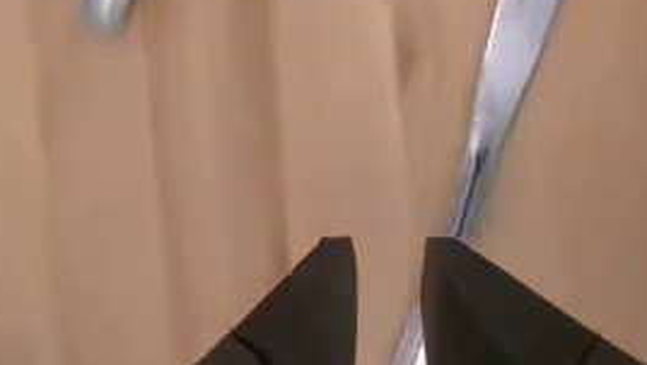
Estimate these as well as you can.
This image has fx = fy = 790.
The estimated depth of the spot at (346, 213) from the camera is 27.3 centimetres.
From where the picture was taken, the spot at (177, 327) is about 28.8 centimetres away.
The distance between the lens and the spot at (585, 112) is 25.6 centimetres.
